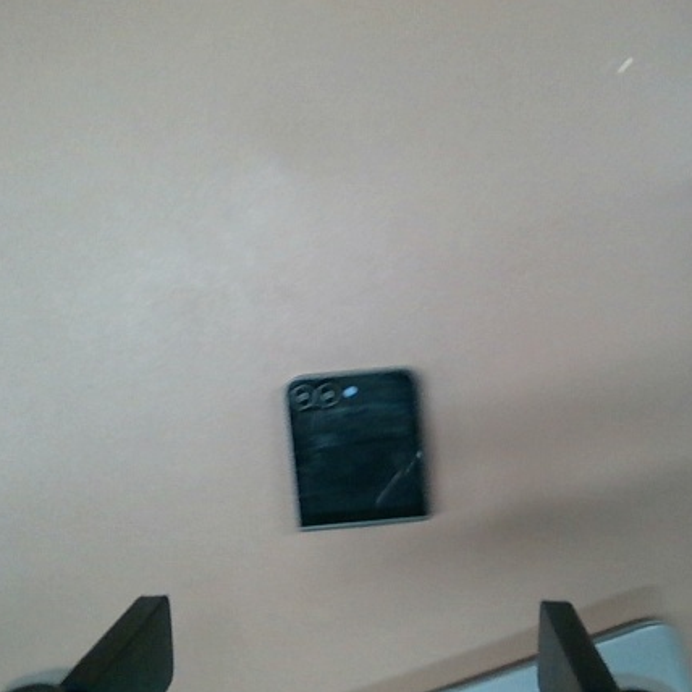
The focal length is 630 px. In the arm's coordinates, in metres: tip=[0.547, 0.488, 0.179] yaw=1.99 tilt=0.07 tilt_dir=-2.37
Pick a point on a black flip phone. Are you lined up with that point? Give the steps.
Black flip phone: pixel (359, 468)
Where the gripper would land: (387, 480)
Gap right in the image ≈ -0.015 m
Gap up in the image ≈ 0.007 m
Image right, in the arm's axes = (cos(yaw), sin(yaw)) = (cos(1.99), sin(1.99)) = (-0.407, 0.913)
Image up, in the arm's axes = (-sin(yaw), cos(yaw)) = (-0.913, -0.407)
Move = gap right * image right + gap up * image up = -0.015 * (-0.407, 0.913) + 0.007 * (-0.913, -0.407) = (0.000, -0.017) m
New position = tip + move = (0.547, 0.488) + (0.000, -0.017) = (0.547, 0.471) m
Distance to move = sqrt(0.000^2 + (-0.017)^2) = 0.017 m
Lined up (within 0.02 m)? 0.017 < 0.02, so yes
